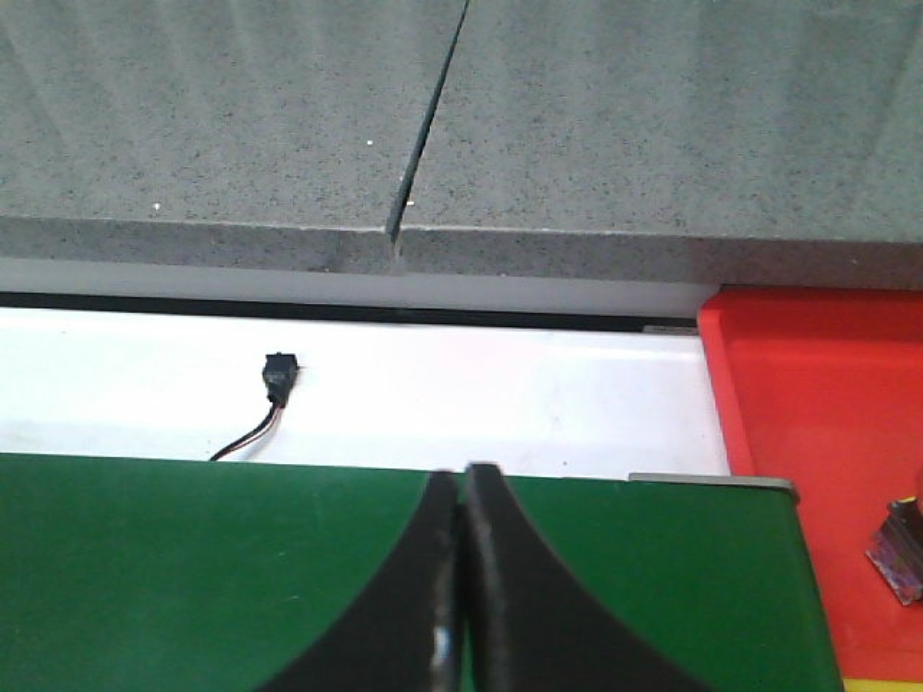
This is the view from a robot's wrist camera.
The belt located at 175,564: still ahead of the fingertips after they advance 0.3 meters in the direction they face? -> no
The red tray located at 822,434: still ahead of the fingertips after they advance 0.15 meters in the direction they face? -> yes
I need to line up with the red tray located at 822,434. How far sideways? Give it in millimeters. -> Maybe 222 millimeters to the right.
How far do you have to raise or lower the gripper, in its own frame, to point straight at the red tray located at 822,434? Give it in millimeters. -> Move 146 millimeters down.
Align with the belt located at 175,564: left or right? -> Pretty sure it's left.
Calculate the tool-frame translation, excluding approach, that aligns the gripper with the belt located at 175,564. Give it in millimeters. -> Shift 134 millimeters to the left and 145 millimeters down.
